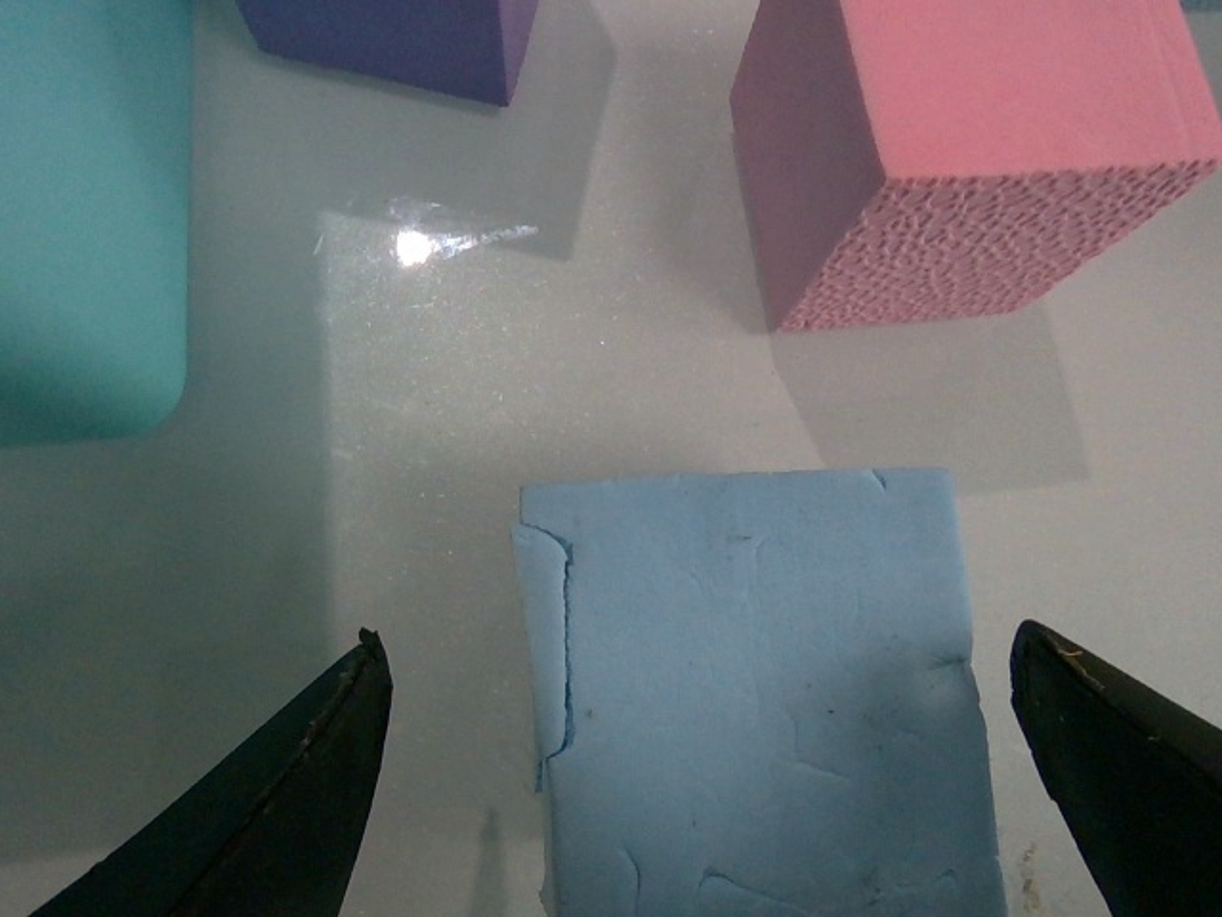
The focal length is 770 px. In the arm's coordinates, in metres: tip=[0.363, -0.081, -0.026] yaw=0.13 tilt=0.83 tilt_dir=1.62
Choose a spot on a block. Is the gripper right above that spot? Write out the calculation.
Block: pixel (760, 726)
Going straight down, the gripper lands at: (677, 630)
Offset right in the picture: about 0.010 m
Offset up in the picture: about -0.011 m
Picture right, in the arm's axes = (cos(yaw), sin(yaw)) = (cos(0.13), sin(0.13)) = (0.992, 0.130)
Picture up, in the arm's axes = (-sin(yaw), cos(yaw)) = (-0.130, 0.992)
Move = offset right * picture right + offset up * picture up = 0.010 * (0.992, 0.130) + (-0.011) * (-0.130, 0.992) = (0.011, -0.010) m
Goal = tip + move = (0.363, -0.081) + (0.011, -0.010) = (0.374, -0.091) m
Length of the move = sqrt(0.011^2 + (-0.010)^2) = 0.015 m
Lined up (within 0.02 m)? 0.015 < 0.02, so yes
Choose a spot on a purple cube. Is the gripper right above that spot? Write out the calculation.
Purple cube: pixel (443, 46)
Going straight down, the gripper lands at: (677, 630)
Offset right in the picture: about -0.044 m
Offset up in the picture: about 0.128 m
Picture right, in the arm's axes = (cos(yaw), sin(yaw)) = (cos(0.13), sin(0.13)) = (0.992, 0.130)
Picture up, in the arm's axes = (-sin(yaw), cos(yaw)) = (-0.130, 0.992)
Move = offset right * picture right + offset up * picture up = -0.044 * (0.992, 0.130) + 0.128 * (-0.130, 0.992) = (-0.060, 0.121) m
Goal = tip + move = (0.363, -0.081) + (-0.060, 0.121) = (0.303, 0.040) m
Length of the move = sqrt((-0.060)^2 + 0.121^2) = 0.135 m
Lined up (within 0.02 m)? 0.135 >= 0.02, so no
